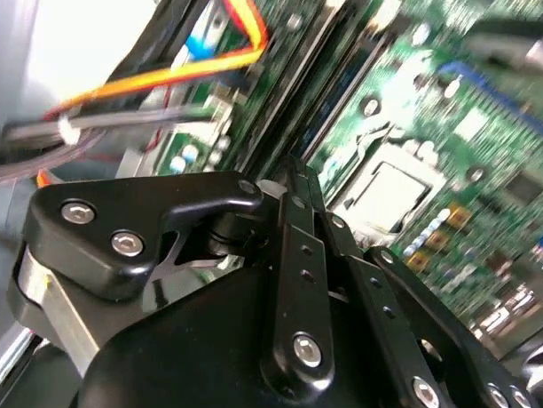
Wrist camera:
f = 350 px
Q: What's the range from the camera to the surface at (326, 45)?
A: The surface at (326, 45) sits about 0.160 m away.
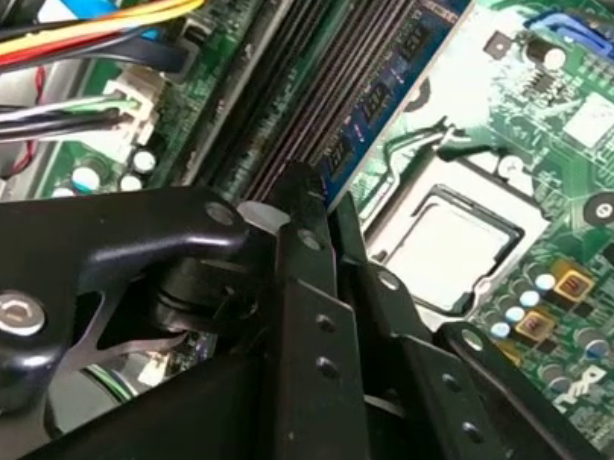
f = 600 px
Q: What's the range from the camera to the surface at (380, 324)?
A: The surface at (380, 324) sits about 0.113 m away.
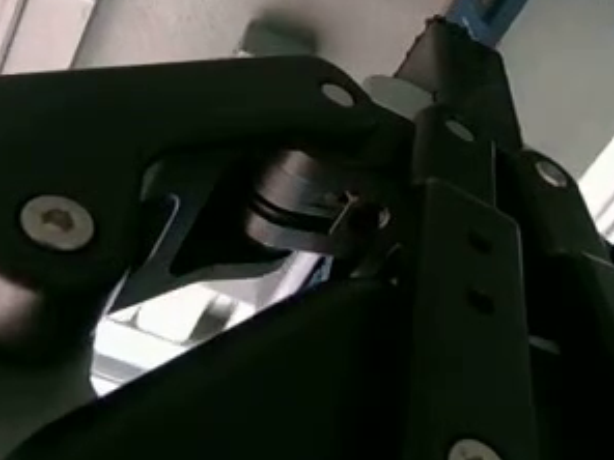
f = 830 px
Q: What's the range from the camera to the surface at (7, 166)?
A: The surface at (7, 166) sits about 0.083 m away.
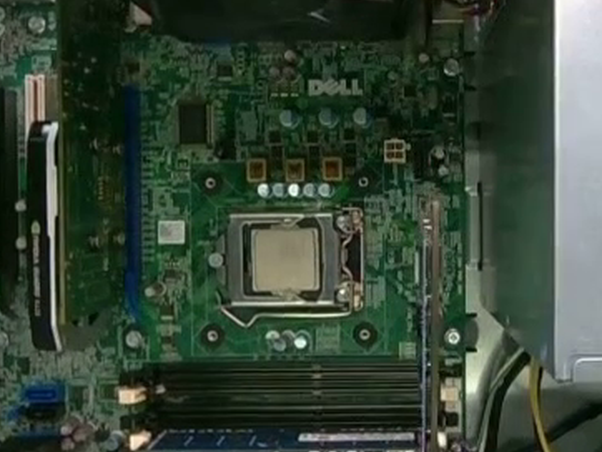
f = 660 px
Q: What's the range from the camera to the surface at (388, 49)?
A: The surface at (388, 49) sits about 0.321 m away.
